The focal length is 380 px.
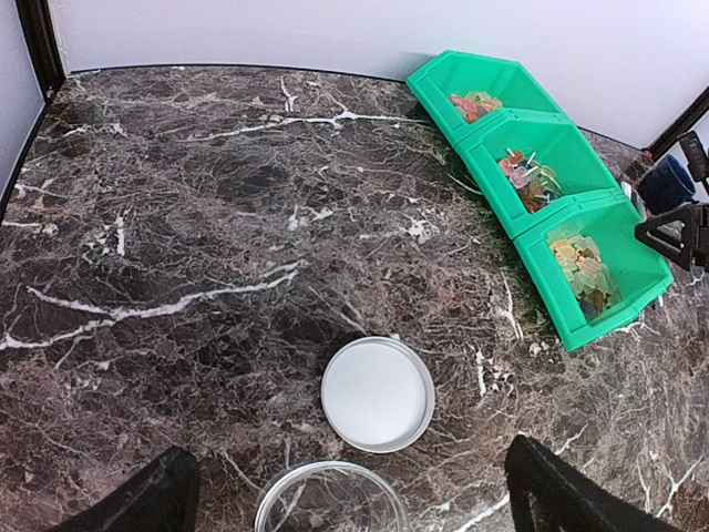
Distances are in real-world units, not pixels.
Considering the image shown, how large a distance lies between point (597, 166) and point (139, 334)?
50.9 centimetres

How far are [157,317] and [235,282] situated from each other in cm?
6.6

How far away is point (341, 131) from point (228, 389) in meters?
0.285

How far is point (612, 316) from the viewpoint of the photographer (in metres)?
0.288

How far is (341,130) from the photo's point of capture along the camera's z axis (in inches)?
15.57

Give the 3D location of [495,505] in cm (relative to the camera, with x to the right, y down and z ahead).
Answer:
(11.9, 18.9, 24.5)

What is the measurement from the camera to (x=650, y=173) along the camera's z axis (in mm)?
523

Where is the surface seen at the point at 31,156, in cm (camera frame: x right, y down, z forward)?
(-31.9, -11.2, 28.4)

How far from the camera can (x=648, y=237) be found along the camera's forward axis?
12.62 inches

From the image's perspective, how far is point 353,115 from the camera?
0.413 metres

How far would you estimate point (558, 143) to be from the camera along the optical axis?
1.370ft

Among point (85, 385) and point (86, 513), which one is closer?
point (86, 513)

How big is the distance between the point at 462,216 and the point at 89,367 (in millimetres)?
363

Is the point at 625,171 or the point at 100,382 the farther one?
the point at 625,171

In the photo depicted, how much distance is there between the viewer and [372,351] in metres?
0.279

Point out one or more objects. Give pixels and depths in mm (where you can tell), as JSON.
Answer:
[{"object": "clear round jar", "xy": [332, 504]}, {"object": "flat whitish lid", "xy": [378, 394], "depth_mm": 266}]

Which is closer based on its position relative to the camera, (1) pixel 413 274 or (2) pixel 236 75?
(1) pixel 413 274

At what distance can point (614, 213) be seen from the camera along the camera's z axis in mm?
376
